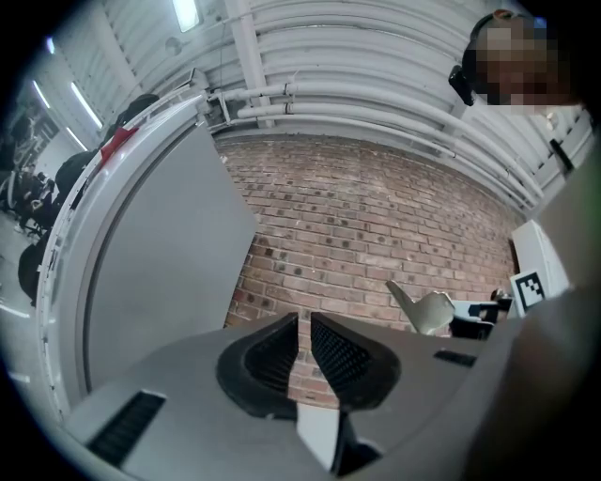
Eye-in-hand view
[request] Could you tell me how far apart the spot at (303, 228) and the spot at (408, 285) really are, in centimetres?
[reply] 58.3 centimetres.
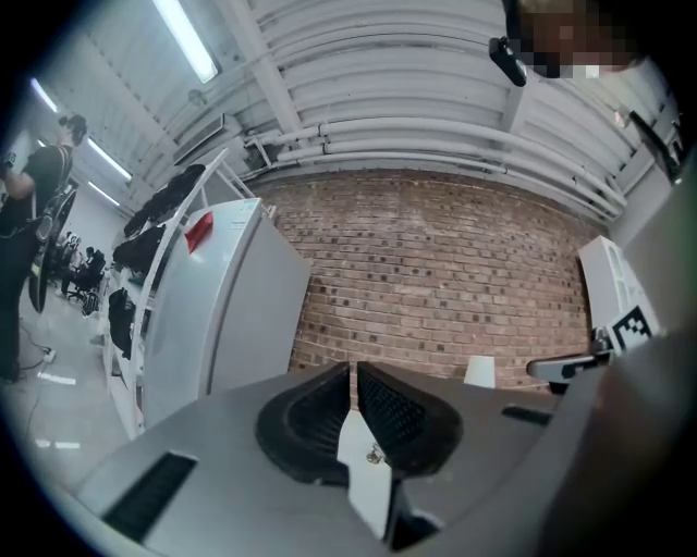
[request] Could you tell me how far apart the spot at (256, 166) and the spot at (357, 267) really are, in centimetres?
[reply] 164.1 centimetres.
